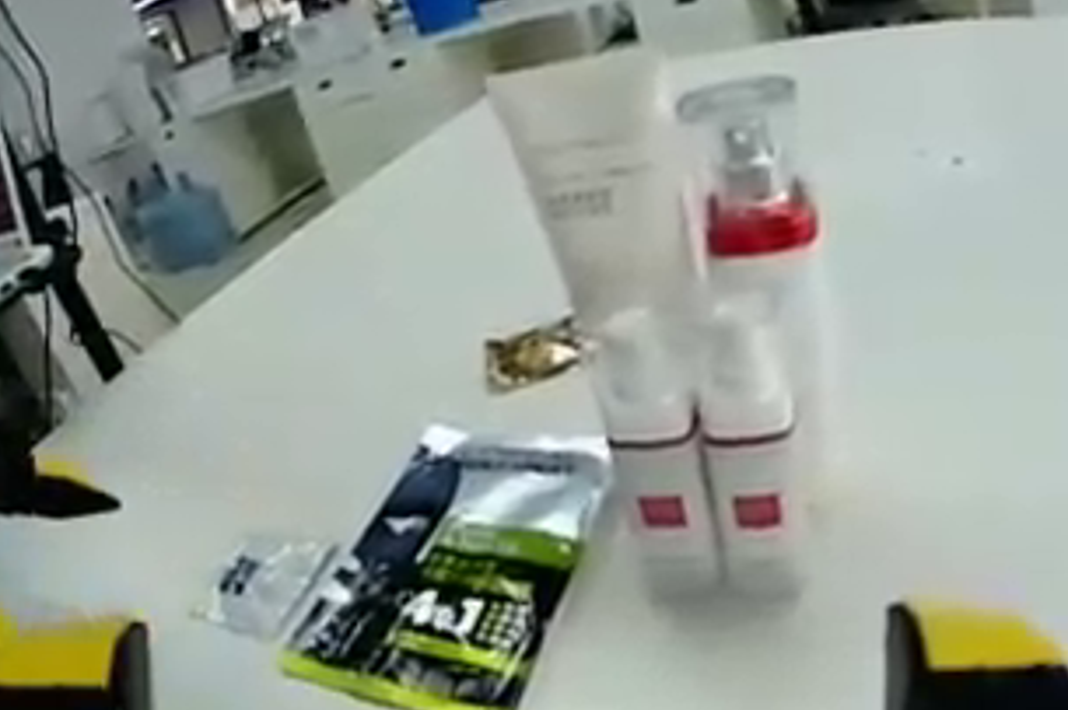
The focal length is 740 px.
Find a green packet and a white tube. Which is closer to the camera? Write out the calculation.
Green packet: at (432, 617), depth ≈ 27.2 cm
White tube: at (586, 124), depth ≈ 22.6 cm
Comparison: 22.6 < 27.2
Closer to the camera: white tube
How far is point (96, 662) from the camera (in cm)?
8.2
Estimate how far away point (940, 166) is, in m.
0.50
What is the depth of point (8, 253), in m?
0.59
